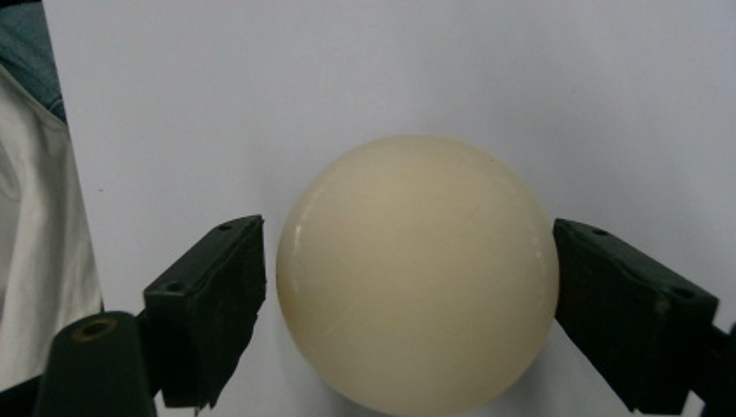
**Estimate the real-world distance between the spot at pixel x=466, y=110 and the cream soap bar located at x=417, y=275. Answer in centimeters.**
6.4 centimeters

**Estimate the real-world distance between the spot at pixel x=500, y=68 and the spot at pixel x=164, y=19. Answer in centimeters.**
11.9 centimeters

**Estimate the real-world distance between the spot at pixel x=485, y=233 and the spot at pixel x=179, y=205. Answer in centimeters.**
9.7 centimeters

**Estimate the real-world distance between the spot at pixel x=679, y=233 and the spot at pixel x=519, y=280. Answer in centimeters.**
6.8 centimeters

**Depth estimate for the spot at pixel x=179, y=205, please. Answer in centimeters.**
12.4 centimeters

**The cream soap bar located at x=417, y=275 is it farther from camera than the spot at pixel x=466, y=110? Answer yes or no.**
no

